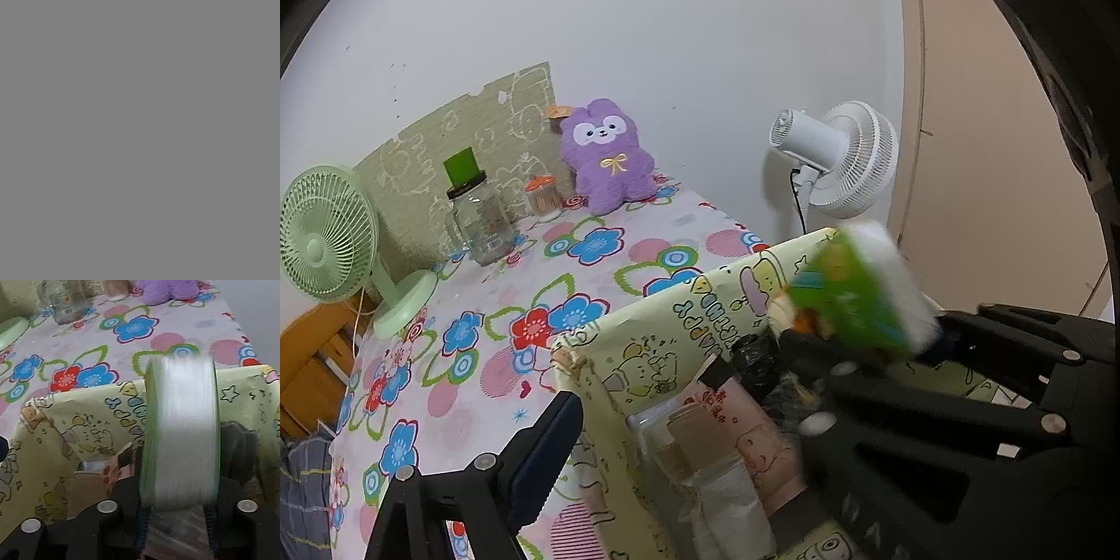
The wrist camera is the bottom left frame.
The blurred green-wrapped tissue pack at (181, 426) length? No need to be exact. 0.05 m
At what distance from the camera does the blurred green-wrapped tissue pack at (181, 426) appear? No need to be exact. 0.07 m
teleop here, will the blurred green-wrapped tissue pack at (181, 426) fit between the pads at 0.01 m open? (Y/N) N
